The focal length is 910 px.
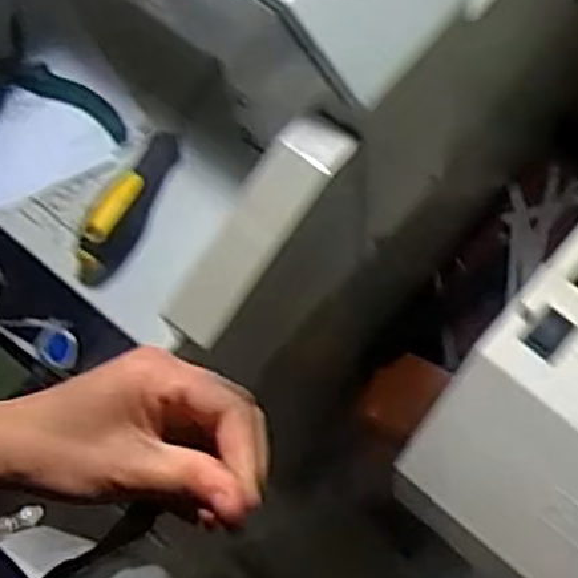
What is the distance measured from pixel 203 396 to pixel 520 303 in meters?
0.267

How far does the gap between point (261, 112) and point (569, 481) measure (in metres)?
0.316

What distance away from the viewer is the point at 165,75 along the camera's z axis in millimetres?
686

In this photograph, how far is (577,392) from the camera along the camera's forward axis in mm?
555

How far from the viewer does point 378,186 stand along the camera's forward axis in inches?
26.39

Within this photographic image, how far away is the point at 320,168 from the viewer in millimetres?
514

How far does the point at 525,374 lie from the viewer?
0.562m

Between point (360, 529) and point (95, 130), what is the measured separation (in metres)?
0.862

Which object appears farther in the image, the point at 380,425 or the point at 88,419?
the point at 380,425

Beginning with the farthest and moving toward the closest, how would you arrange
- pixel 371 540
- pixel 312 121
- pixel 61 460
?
pixel 371 540
pixel 312 121
pixel 61 460

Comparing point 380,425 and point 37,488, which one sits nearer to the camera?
point 37,488

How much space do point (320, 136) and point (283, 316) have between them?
15.1cm

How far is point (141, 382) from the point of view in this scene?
395 mm

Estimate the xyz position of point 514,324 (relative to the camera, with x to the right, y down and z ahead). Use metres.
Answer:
(0.144, 0.023, 0.576)

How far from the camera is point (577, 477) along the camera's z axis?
557mm

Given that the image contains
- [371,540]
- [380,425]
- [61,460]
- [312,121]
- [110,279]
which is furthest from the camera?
[371,540]

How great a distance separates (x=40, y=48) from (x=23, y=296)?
0.183 meters

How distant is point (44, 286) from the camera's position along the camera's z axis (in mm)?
678

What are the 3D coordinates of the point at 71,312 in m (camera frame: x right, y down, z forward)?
(-0.157, 0.017, 0.675)

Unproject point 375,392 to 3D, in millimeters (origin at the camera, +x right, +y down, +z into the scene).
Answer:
(111, 133, 1172)

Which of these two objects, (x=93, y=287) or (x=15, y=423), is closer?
(x=15, y=423)

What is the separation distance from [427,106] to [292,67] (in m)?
0.114

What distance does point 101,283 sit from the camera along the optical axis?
63.4cm
